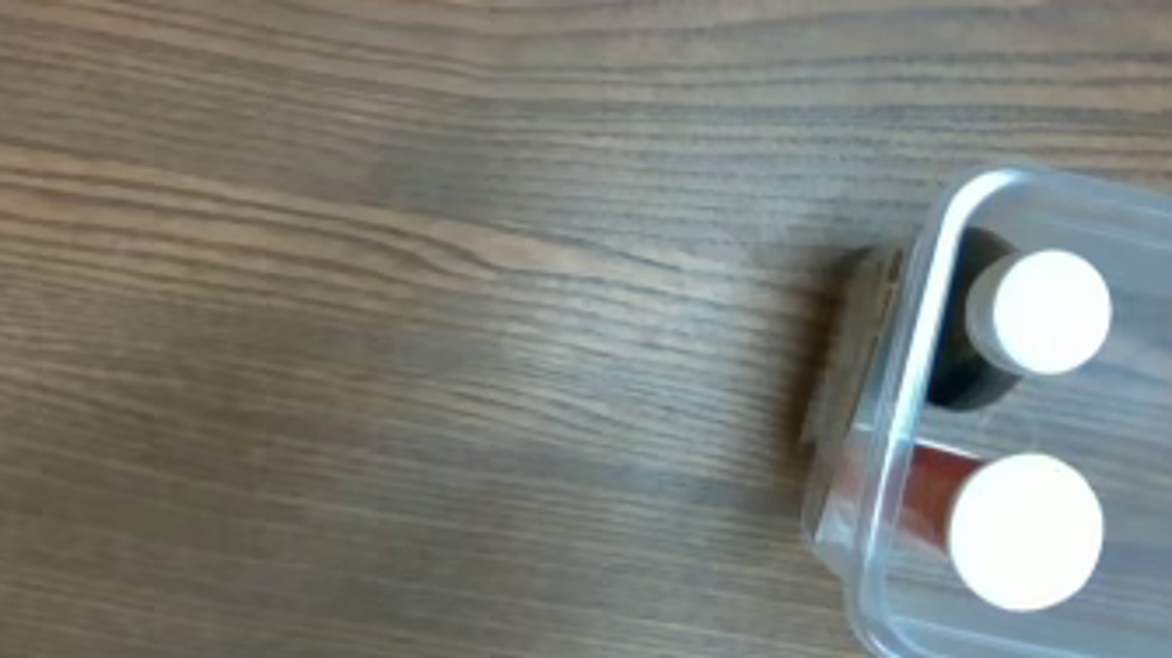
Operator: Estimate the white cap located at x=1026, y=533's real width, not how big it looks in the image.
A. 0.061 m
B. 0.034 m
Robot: B. 0.034 m
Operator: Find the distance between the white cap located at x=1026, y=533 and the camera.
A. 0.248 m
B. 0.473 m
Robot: A. 0.248 m
